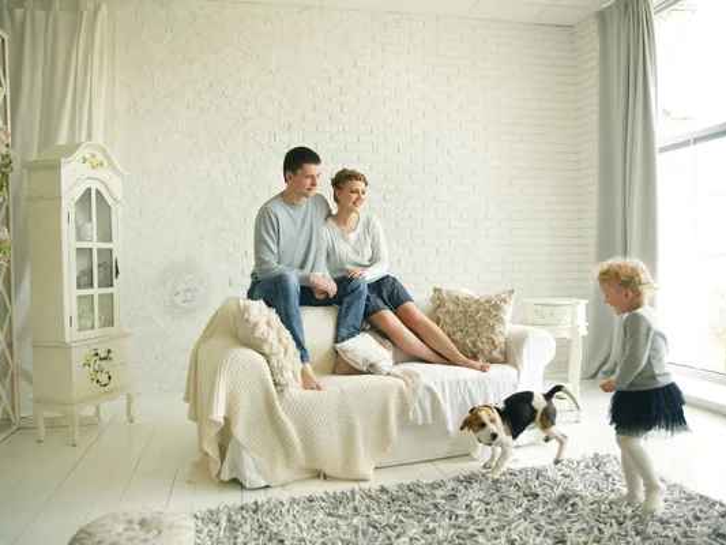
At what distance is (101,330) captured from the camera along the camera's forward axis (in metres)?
3.55

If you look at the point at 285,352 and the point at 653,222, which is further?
the point at 653,222

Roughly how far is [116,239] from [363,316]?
165 cm

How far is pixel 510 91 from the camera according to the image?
16.3 feet

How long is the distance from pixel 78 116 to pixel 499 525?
357 centimetres

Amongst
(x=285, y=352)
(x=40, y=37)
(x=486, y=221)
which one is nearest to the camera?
(x=285, y=352)

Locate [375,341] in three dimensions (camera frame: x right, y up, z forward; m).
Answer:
(0.06, -0.36, 3.16)

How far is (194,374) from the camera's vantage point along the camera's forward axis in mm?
2902

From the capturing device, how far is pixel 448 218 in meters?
4.84

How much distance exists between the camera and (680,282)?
4.45 metres

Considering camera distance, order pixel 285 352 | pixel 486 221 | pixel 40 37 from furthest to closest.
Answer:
pixel 486 221 → pixel 40 37 → pixel 285 352

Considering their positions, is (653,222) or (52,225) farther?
(653,222)

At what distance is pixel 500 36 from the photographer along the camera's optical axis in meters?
4.94

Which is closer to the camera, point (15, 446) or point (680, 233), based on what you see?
point (15, 446)

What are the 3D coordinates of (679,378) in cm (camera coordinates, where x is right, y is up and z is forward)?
(227, -76, 436)

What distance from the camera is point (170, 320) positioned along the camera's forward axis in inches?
170

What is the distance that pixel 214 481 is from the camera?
262cm

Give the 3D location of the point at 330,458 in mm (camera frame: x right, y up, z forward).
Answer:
(-144, -816, 2635)

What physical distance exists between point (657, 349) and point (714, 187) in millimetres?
2420

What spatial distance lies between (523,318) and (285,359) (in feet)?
6.19

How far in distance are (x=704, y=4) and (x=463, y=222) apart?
7.43 ft

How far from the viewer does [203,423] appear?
2.54 metres

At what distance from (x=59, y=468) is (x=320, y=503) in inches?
54.4
